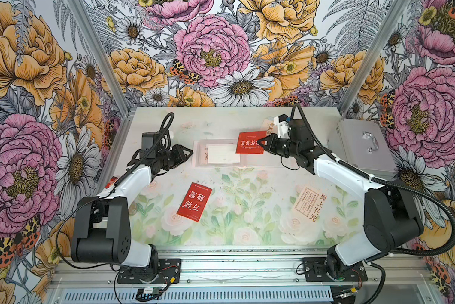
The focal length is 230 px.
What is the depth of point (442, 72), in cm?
71.1
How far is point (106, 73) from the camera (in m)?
1.065
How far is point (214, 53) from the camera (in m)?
1.026
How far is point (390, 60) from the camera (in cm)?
92.6
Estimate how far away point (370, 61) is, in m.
1.030
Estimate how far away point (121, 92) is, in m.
1.182
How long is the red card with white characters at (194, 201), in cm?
13.6
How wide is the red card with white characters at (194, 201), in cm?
9.4
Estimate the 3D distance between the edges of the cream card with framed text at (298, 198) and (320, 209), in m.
0.090
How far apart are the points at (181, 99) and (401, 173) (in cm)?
103.7
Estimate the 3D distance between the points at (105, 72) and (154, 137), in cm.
55.1
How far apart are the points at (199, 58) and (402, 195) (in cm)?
87.9
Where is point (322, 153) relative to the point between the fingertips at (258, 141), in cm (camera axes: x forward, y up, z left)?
-24.3, -2.1, -14.6
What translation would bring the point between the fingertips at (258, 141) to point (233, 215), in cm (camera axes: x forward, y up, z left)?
-1.1, -28.4, 9.9
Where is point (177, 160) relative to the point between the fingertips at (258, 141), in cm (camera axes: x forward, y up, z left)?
-8.1, -6.2, 29.7
